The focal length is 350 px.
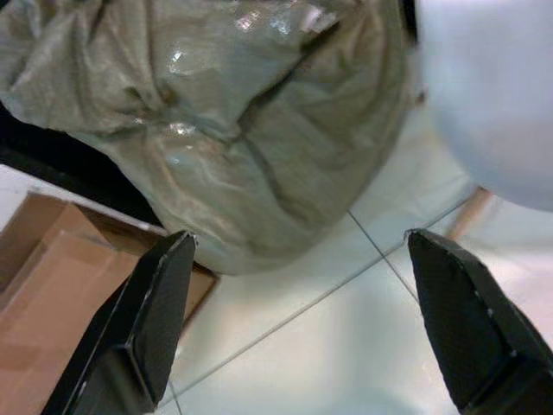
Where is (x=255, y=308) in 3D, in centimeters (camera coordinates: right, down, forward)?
(-5.5, 22.8, 77.8)

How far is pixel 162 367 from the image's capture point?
0.270ft

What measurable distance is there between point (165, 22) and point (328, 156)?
269 mm

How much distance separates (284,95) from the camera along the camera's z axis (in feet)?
1.529

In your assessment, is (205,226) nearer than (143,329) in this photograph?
No

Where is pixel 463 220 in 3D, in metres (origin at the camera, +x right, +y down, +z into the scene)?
(0.323, 0.026, 0.612)

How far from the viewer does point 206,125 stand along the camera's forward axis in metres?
0.502

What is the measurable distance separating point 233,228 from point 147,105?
0.250 m

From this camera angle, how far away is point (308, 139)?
497 mm

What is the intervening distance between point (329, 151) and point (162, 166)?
0.831 ft

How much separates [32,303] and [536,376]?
0.640m

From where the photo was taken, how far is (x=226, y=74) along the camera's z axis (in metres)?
0.436

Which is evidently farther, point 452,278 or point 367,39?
point 367,39

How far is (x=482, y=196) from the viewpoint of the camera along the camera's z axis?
0.553 metres

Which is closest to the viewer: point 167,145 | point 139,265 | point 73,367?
point 73,367

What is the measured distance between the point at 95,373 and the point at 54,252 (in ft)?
1.784

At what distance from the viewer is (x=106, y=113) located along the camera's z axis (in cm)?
44.3

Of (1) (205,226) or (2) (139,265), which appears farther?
(1) (205,226)

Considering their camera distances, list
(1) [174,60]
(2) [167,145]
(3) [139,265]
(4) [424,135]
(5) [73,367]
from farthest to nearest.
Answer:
(4) [424,135] > (2) [167,145] > (1) [174,60] > (3) [139,265] > (5) [73,367]

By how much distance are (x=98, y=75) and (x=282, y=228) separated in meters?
0.354

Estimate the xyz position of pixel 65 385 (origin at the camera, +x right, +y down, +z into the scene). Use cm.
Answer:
(-3.8, 3.1, 6.1)

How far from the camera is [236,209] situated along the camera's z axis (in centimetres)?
58.3

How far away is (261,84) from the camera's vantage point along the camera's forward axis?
0.440 m
